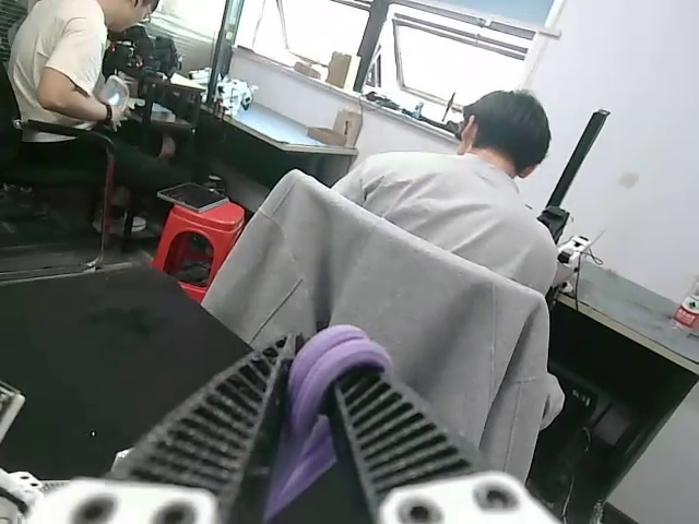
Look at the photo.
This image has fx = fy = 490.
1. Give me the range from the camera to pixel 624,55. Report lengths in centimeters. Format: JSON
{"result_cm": 190.8}
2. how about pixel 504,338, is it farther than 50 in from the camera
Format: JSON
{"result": false}
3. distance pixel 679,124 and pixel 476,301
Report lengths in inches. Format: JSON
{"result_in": 62.4}
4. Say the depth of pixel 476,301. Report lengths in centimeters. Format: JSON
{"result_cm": 74.6}
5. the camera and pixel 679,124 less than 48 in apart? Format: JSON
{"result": false}
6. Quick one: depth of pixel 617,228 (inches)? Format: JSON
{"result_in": 77.1}
